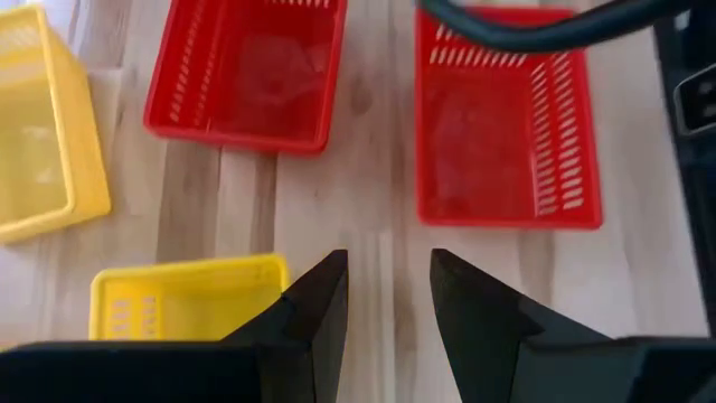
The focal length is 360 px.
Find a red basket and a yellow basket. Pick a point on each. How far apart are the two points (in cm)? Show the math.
Red basket: at (242, 91), depth ≈ 29.3 cm
Yellow basket: at (53, 178), depth ≈ 27.7 cm
Difference across the image ≈ 15.9 cm
Depth difference = 29.3 - 27.7 = 1.6 cm
Distance = √(difference across the image² + depth difference²) = √(15.9² + 1.6²) = 16.0 cm
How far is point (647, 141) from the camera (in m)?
0.29
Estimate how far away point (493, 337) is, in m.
0.07
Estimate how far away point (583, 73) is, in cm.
24.3
